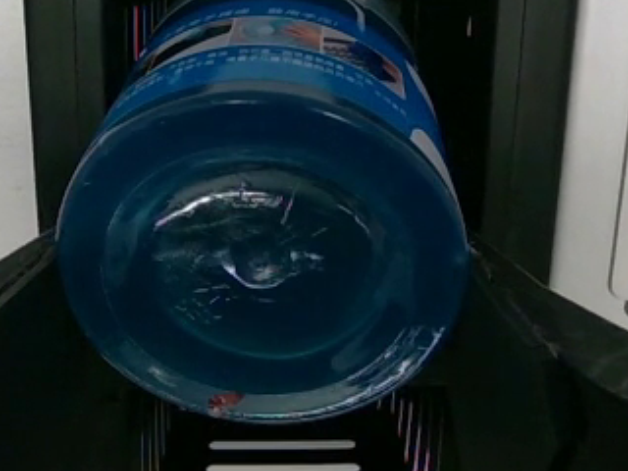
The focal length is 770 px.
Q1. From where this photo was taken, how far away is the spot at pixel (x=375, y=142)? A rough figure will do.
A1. 0.10m.

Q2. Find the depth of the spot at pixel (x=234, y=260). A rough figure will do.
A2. 0.11m.

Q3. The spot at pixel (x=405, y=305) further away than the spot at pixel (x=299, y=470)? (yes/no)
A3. No.

